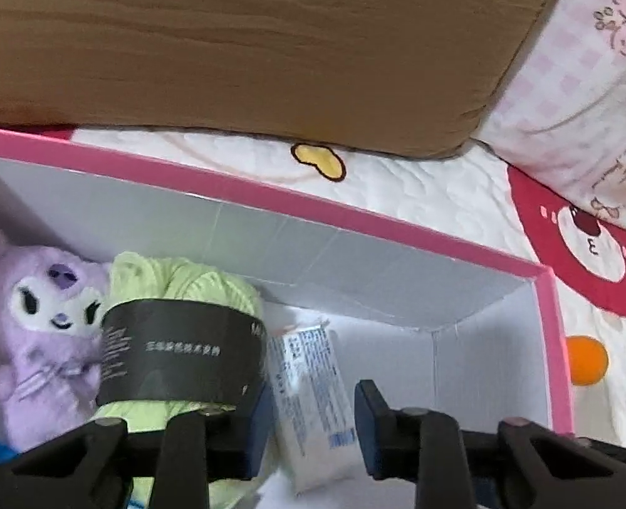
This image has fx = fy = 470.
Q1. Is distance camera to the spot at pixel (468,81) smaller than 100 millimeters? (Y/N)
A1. N

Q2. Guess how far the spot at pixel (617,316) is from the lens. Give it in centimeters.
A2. 39.7

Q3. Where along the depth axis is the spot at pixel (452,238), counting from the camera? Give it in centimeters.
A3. 20.4

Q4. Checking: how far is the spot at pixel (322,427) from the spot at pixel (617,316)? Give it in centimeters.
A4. 34.5

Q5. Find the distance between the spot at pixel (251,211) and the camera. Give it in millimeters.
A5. 191

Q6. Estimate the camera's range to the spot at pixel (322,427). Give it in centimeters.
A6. 23.2

